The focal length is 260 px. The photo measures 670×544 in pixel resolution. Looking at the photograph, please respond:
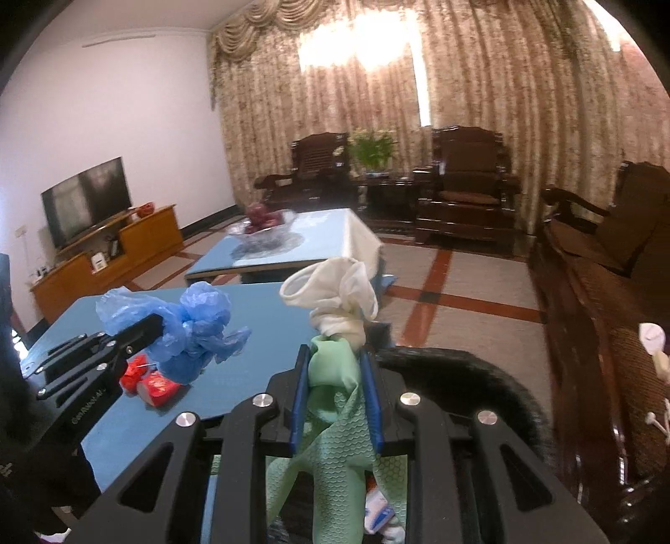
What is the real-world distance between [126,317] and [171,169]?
12.215 feet

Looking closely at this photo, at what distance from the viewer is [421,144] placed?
2.218 metres

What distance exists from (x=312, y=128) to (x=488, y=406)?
3179 millimetres

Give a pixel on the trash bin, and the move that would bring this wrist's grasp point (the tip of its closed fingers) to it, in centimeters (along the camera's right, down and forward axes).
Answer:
[494, 377], offset (20.9, 8.6, 14.8)

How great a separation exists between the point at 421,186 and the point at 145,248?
294.2 cm

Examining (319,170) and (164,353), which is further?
(319,170)

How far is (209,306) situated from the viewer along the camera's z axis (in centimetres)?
17.1

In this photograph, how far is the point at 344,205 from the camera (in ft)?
8.068

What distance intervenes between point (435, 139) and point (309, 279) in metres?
2.568

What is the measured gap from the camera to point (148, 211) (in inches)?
92.93

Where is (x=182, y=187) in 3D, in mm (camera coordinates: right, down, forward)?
(-2159, -1367, 2972)

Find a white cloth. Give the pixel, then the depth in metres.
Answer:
[335,293], 0.121 metres

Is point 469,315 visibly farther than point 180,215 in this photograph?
No

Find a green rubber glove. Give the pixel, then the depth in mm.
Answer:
(339,423), 110 mm

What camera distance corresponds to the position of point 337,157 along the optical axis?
253.0cm

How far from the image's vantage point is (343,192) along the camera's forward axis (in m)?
2.481

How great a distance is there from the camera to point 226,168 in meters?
3.604

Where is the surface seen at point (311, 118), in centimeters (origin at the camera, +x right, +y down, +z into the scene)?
(-28.4, -198.7, 259.8)

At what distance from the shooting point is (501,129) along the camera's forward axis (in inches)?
67.80

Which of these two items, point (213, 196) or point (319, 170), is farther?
point (213, 196)
